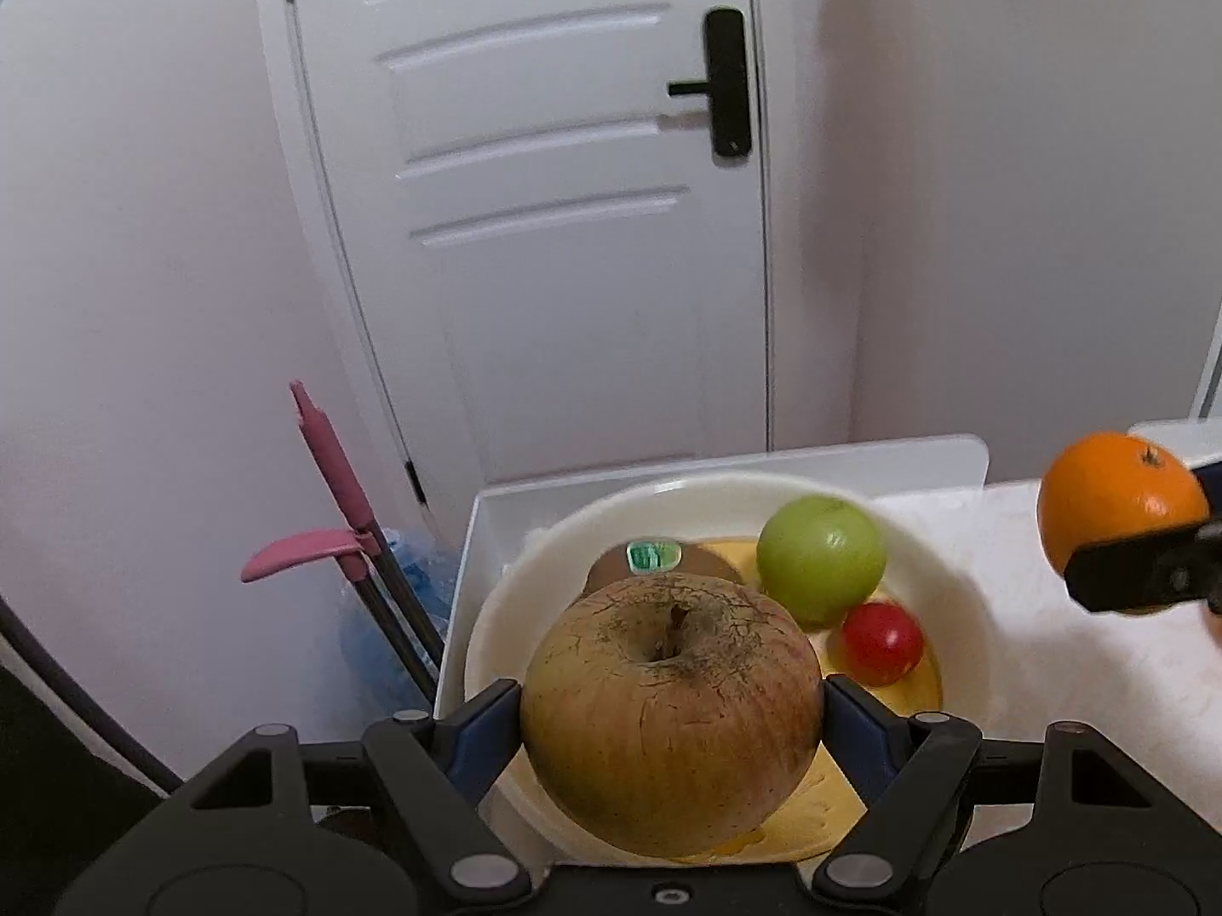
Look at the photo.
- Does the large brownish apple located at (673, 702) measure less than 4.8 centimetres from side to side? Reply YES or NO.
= NO.
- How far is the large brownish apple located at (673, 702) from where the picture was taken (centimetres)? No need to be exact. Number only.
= 12
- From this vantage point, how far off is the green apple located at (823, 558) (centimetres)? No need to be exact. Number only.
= 24
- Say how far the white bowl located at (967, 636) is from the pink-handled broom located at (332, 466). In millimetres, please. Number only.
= 377
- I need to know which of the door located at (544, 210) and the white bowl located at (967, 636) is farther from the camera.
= door
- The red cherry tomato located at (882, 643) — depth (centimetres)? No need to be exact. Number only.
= 22
